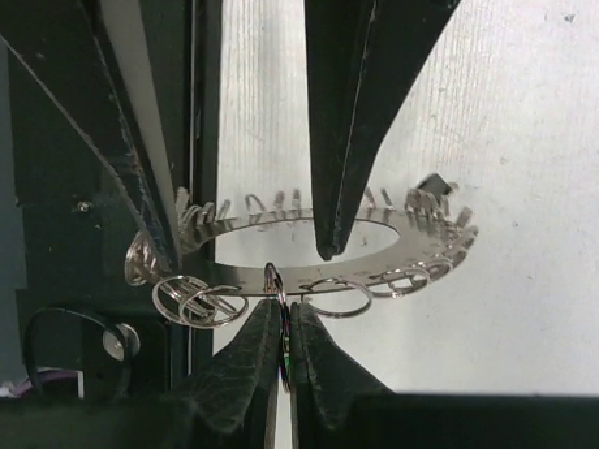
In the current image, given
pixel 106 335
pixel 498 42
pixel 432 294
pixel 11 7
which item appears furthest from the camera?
pixel 106 335

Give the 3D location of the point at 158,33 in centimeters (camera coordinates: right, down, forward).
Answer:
(-9.7, -13.2, 35.8)

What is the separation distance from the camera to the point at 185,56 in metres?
0.36

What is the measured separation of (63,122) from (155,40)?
0.299 feet

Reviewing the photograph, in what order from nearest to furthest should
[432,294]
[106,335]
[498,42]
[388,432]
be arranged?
1. [388,432]
2. [498,42]
3. [432,294]
4. [106,335]

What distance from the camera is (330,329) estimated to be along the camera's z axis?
37.2cm

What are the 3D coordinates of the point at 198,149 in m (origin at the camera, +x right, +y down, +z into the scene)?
(-0.072, -0.053, 0.366)

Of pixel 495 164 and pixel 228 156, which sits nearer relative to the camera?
pixel 495 164

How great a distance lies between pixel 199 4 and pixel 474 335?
297 millimetres

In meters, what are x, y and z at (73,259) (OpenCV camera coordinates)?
(-0.173, 0.027, 0.389)

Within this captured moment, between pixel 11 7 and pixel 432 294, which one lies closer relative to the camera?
pixel 11 7

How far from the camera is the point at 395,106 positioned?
0.11 metres

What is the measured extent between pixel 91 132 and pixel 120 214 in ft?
0.97

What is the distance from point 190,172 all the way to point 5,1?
0.29 m

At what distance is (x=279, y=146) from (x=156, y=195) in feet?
0.81

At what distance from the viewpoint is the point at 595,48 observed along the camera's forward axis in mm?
324

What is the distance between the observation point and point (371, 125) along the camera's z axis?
0.11 metres

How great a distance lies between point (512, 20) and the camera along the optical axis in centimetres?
32.8

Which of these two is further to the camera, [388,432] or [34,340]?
[34,340]

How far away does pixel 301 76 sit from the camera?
1.146 ft

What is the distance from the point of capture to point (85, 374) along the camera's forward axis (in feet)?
1.28

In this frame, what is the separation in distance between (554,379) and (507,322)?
0.05 metres

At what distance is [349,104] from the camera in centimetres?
10.6
